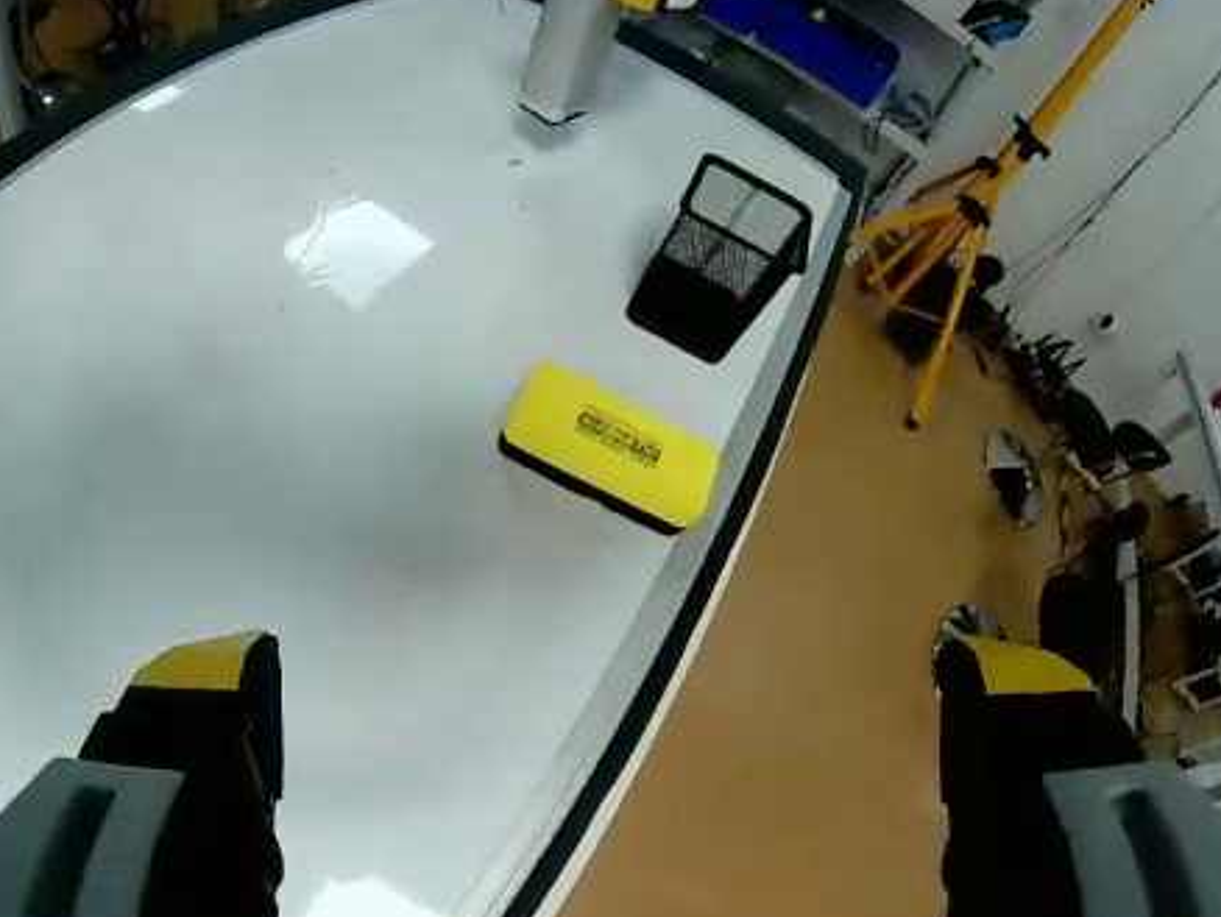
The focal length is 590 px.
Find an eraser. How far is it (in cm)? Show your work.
Pixel: (606, 450)
Opposite edges: (516, 401), (708, 497)
Size in pixels = √((708 - 516)² + (497 - 401)²) = 215 px
Actual size ≈ 10.8 cm
Depth = focal length × actual size / size in pixels = 590 × 10.8 / 215 = 29.6 cm
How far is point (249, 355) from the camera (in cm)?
27.7
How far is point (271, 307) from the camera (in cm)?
29.6
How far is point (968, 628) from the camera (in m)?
1.32
